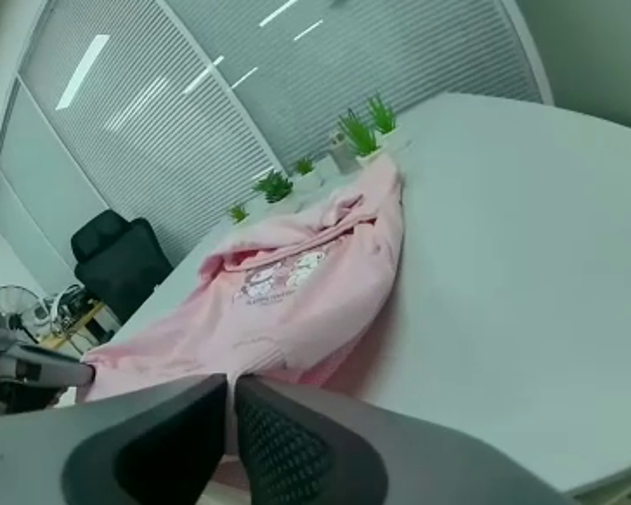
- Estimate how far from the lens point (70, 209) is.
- It's 1.365 meters away.
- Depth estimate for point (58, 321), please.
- Roughly 1.003 meters.
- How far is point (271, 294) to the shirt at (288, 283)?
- It comes to 0.027 meters.
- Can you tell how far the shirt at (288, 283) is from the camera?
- Roughly 0.347 meters from the viewpoint.
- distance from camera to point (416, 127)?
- Approximately 0.654 meters.
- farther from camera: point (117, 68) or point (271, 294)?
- Point (117, 68) is farther.
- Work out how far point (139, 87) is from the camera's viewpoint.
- 0.926 meters.
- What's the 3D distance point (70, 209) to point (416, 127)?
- 2.163 meters or so.
